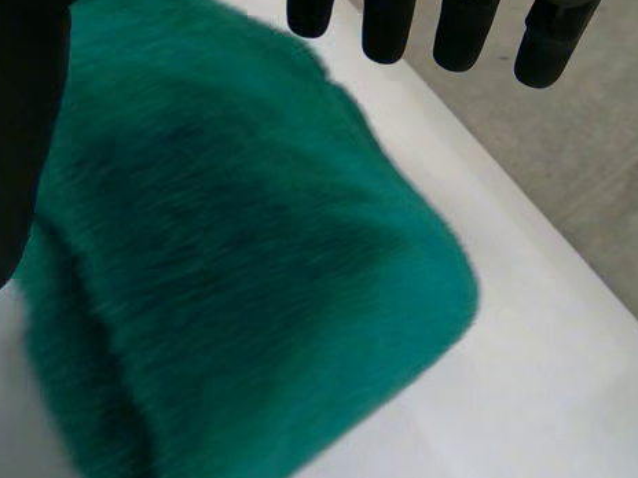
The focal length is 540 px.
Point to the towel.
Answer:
(237,312)

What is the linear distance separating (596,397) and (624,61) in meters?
0.465

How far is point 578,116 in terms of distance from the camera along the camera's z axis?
70.1 centimetres

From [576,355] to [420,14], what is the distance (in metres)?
0.596

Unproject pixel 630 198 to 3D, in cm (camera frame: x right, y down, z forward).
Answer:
(37.0, -4.8, 66.5)

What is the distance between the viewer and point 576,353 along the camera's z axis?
422 millimetres

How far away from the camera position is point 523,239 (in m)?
0.551

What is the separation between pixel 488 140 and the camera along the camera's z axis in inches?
30.32

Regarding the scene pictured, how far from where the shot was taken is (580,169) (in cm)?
69.9

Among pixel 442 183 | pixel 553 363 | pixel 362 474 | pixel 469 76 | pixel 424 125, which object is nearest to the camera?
pixel 362 474

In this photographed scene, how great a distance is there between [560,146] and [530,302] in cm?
35.9

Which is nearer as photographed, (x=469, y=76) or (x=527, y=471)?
(x=527, y=471)

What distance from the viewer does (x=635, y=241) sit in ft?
2.171

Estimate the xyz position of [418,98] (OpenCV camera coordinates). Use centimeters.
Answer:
(12.8, -18.2, 71.4)

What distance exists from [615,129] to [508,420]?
0.524 m

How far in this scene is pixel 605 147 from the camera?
0.682 metres

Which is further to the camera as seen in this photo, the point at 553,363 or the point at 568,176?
the point at 568,176

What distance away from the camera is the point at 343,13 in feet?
2.614
